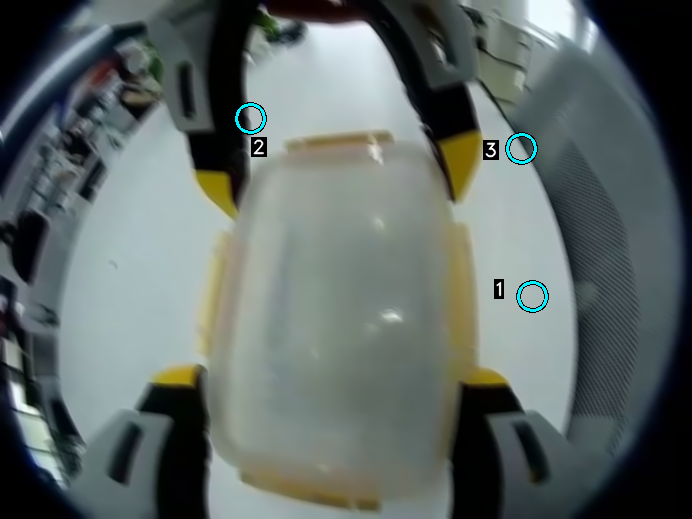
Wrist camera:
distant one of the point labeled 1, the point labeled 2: point labeled 2
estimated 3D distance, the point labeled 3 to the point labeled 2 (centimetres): 36.5
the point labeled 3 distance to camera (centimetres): 17.2
